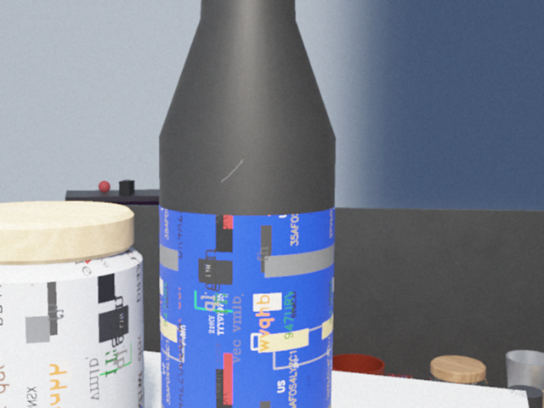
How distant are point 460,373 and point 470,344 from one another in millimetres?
465

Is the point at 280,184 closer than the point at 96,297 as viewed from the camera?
Yes

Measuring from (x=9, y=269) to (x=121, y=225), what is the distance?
0.04 meters

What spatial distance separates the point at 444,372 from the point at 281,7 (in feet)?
2.60

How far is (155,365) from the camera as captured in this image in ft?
1.39

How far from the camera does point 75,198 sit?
2.22 meters

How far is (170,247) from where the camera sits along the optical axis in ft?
0.76

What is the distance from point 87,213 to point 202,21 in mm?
90

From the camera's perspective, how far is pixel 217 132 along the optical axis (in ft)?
0.71

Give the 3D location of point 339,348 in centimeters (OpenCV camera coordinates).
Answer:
(13.0, 27.8, 137.9)

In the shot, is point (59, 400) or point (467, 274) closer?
point (59, 400)

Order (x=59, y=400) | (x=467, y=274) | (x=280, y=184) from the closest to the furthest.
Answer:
(x=280, y=184) < (x=59, y=400) < (x=467, y=274)

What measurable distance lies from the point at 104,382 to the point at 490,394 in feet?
0.71

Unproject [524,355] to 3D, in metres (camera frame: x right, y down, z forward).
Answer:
(0.399, 0.240, 1.130)

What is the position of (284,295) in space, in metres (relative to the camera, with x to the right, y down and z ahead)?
(0.004, 0.028, 0.222)

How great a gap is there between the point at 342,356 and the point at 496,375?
1.331 ft

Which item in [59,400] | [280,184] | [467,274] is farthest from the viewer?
[467,274]

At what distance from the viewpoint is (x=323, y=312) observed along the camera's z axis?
0.23 m

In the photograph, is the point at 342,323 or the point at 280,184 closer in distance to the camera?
the point at 280,184

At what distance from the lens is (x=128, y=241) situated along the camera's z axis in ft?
0.91

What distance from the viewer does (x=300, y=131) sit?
0.723ft

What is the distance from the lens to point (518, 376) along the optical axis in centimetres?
107.6

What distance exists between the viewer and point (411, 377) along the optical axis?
1170 mm
